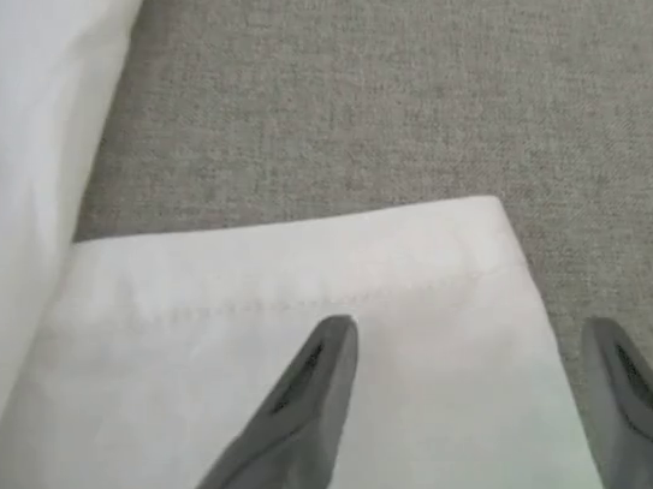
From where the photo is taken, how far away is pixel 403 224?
0.399 ft

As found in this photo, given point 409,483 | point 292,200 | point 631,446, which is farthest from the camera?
point 292,200

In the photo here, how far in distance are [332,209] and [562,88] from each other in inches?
2.59

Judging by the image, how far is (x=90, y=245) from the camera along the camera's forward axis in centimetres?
12.0

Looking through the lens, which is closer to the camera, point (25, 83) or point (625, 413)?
point (625, 413)

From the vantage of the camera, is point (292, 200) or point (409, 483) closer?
point (409, 483)

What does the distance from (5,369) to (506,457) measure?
86 millimetres

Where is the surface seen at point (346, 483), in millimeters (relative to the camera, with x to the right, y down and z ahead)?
(4, 42, 105)

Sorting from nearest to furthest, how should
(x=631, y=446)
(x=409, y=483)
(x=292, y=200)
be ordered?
1. (x=631, y=446)
2. (x=409, y=483)
3. (x=292, y=200)

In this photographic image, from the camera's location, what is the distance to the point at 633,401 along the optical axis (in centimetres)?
7.8

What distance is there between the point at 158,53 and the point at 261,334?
0.067 metres

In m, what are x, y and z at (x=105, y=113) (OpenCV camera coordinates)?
(-0.041, -0.025, 0.126)

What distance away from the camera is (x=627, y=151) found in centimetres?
13.2

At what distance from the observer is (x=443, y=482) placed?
0.343 ft

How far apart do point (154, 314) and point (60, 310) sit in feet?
0.050

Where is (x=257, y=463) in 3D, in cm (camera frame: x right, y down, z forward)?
(-0.9, 2.8, 7.9)

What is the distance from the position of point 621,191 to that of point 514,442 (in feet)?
0.209

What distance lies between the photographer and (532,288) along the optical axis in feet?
0.380

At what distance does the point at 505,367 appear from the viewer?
0.110 meters

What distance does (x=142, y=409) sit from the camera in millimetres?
110

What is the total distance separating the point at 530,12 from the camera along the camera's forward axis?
148mm

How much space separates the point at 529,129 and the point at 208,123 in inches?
2.77

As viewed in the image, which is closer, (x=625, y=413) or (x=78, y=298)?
(x=625, y=413)
